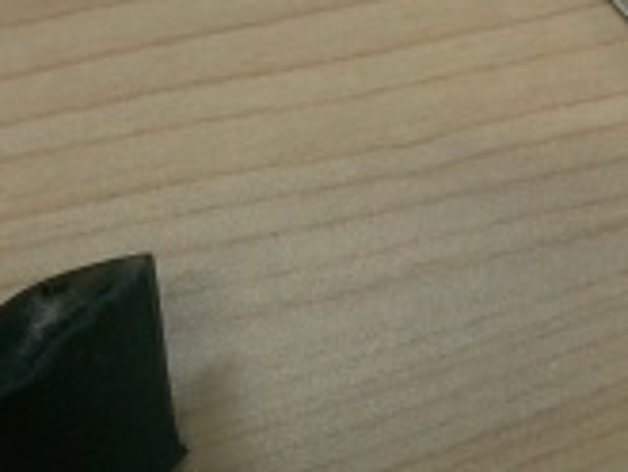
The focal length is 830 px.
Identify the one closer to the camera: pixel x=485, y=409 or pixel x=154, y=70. Pixel x=485, y=409.
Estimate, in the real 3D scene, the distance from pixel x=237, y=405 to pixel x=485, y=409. 3.0 cm.
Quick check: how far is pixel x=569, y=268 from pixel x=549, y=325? 0.8 cm.
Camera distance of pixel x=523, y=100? 11.7 cm.
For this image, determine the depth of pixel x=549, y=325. 10.1 cm.
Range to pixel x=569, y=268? 10.4 cm.
